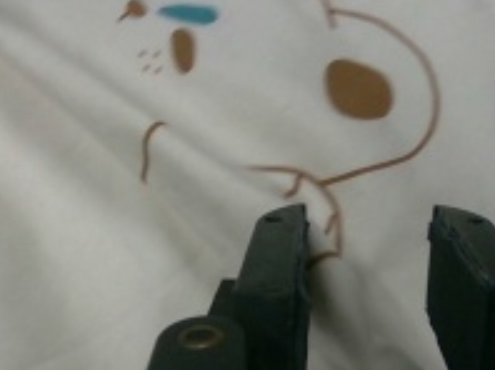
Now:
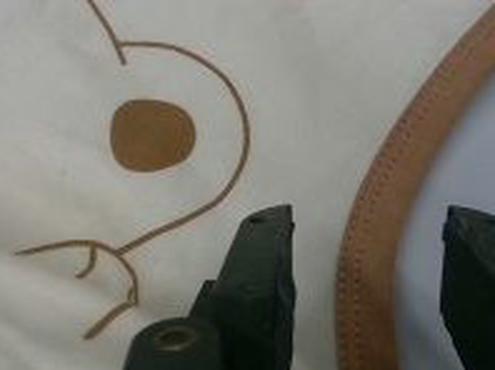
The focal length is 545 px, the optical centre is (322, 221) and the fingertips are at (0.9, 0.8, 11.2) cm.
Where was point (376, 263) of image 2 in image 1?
out of view
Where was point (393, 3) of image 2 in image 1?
out of view
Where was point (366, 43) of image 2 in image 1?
out of view
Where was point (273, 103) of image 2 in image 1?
[462, 82]
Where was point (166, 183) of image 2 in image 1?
[369, 132]
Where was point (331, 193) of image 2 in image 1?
out of view
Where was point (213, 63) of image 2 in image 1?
[411, 40]
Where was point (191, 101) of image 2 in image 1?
[390, 68]
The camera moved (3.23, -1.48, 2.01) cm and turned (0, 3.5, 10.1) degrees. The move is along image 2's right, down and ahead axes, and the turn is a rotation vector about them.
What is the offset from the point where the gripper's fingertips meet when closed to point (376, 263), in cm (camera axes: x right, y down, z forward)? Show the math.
Same point in image 1: out of view, so can't triangulate
Depth ≈ 10.1 cm
Right of the camera = (x − centre x) × depth ÷ focal length = (376 − 322) × 10.1 ÷ 545 = 1.0 cm
Down from the camera = (y − centre y) × depth ÷ focal length = (263 − 221) × 10.1 ÷ 545 = 0.8 cm
Offset = (right, down, depth) − fingertips = (1.0, 0.8, 10.1) − (0.9, 0.8, 11.2) = (0.1, 0.0, -1.1) cm
Between the fingers? yes
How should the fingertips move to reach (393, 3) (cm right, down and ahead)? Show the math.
Same point in image 1: out of view, so can't triangulate
Depth ≈ 14.3 cm
Right of the camera = (x − centre x) × depth ÷ focal length = (393 − 322) × 14.3 ÷ 545 = 1.9 cm
Down from the camera = (y − centre y) × depth ÷ focal length = (3 − 221) × 14.3 ÷ 545 = -5.7 cm
Offset = (right, down, depth) − fingertips = (1.9, -5.7, 14.3) − (0.9, 0.8, 11.2) = (1.0, -6.5, 3.1) cm
Between the fingers? no
